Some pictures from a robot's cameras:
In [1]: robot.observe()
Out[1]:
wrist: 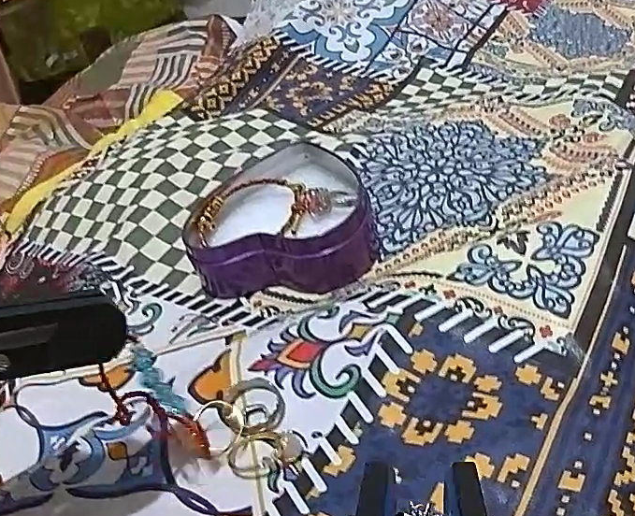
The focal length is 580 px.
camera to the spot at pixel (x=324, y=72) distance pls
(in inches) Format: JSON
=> {"value_in": 21.4}
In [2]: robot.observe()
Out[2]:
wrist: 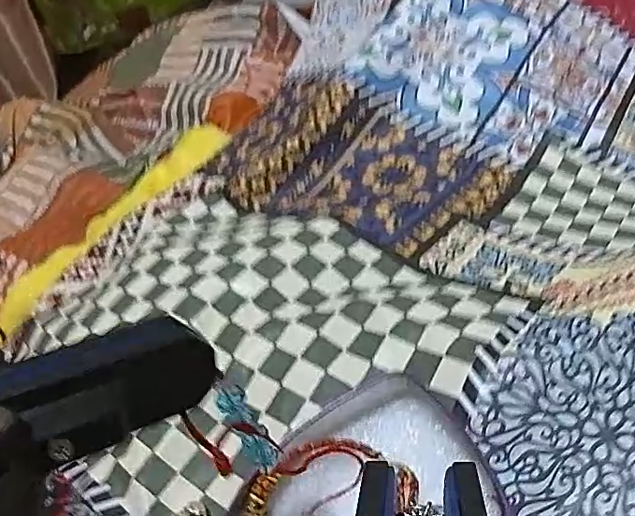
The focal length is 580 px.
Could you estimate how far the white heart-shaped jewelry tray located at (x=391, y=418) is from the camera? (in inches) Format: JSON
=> {"value_in": 7.9}
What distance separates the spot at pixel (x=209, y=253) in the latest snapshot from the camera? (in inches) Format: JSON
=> {"value_in": 12.3}
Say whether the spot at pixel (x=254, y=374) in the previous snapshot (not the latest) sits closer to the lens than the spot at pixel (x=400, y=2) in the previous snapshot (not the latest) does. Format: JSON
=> {"value": true}
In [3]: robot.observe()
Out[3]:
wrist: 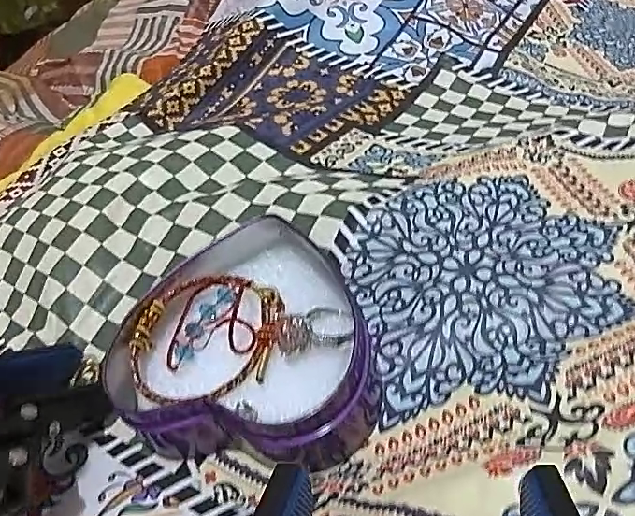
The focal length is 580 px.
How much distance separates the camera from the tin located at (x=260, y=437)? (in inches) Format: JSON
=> {"value_in": 6.9}
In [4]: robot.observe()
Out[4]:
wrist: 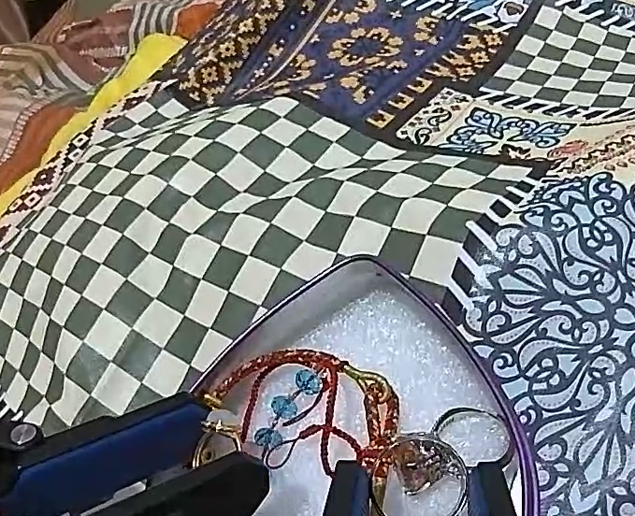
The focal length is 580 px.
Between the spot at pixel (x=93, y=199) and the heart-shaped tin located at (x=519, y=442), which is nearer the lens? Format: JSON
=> {"value": "heart-shaped tin located at (x=519, y=442)"}
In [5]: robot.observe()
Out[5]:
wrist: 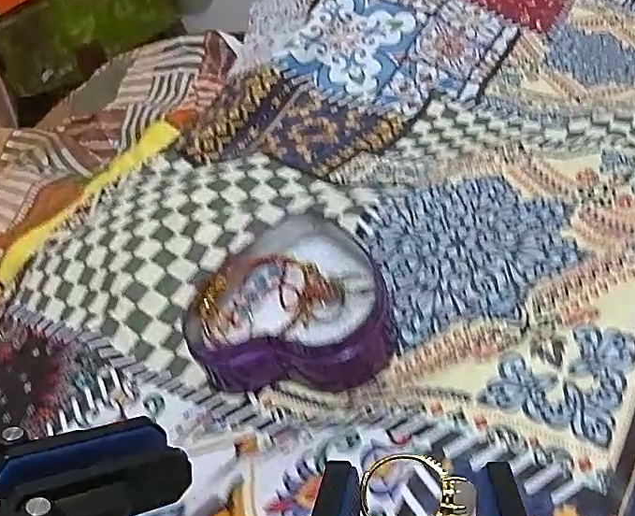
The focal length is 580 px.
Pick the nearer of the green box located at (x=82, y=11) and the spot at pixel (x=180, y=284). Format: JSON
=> {"value": "spot at pixel (x=180, y=284)"}
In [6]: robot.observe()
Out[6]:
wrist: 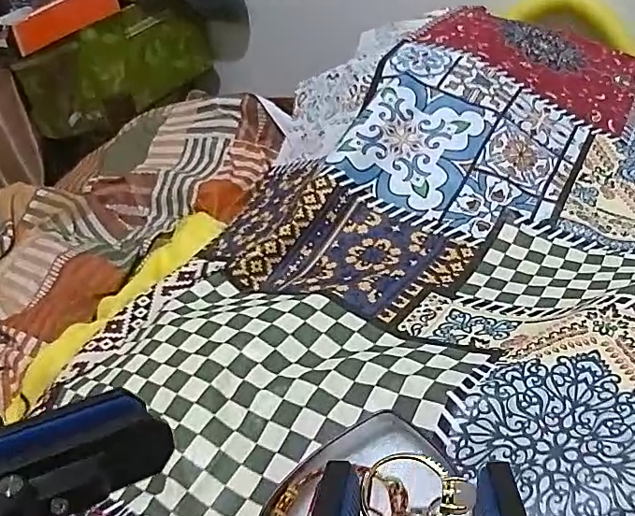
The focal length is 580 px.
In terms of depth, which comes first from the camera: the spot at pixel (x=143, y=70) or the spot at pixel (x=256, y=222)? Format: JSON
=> {"value": "spot at pixel (x=256, y=222)"}
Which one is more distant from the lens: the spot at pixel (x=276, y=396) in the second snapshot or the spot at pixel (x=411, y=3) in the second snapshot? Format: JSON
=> {"value": "spot at pixel (x=411, y=3) in the second snapshot"}
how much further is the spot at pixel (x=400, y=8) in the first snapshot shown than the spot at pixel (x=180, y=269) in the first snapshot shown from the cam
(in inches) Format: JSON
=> {"value_in": 9.1}
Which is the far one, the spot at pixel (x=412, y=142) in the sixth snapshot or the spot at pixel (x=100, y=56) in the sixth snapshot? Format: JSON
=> {"value": "spot at pixel (x=100, y=56) in the sixth snapshot"}
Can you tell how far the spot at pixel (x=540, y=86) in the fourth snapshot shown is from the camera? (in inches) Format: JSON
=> {"value_in": 10.5}
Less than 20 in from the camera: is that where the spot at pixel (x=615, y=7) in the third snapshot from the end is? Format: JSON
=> {"value": true}
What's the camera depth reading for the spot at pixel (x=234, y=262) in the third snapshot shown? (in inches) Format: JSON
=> {"value_in": 9.2}
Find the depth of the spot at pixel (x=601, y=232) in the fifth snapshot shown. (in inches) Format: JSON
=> {"value_in": 10.7}
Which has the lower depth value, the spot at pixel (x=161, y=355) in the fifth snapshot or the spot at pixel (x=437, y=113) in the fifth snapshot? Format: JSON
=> {"value": "spot at pixel (x=161, y=355) in the fifth snapshot"}
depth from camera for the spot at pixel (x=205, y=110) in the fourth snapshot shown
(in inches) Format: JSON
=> {"value_in": 12.0}
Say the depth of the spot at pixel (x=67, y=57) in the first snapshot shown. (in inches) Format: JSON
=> {"value_in": 59.2}
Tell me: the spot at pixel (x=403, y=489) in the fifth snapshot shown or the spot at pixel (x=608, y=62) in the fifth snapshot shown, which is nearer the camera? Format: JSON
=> {"value": "spot at pixel (x=403, y=489) in the fifth snapshot shown"}
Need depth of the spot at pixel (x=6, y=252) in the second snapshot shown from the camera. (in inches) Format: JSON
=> {"value_in": 24.7}
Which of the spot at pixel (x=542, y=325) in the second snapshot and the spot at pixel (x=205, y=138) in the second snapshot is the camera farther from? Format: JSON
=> {"value": "spot at pixel (x=205, y=138) in the second snapshot"}
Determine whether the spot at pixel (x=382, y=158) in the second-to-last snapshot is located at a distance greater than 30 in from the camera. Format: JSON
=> {"value": false}
